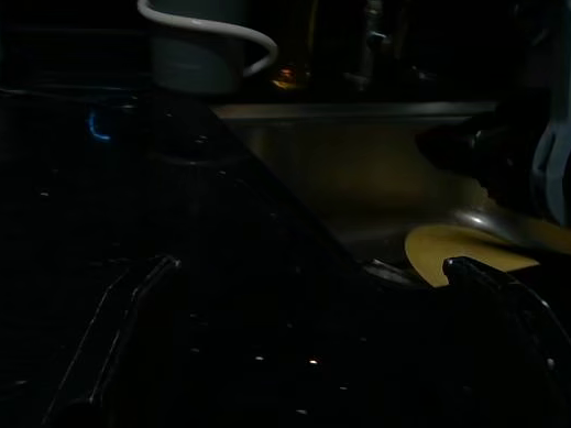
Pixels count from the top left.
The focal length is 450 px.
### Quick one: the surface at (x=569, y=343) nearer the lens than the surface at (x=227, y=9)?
Yes

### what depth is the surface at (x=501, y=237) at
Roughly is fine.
Estimated at 694 millimeters.

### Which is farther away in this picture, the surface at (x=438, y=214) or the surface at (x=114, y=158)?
That's the surface at (x=438, y=214).

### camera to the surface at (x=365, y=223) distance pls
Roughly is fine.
Estimated at 663 millimeters.

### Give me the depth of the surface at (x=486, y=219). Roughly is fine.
Depth: 711 millimeters.

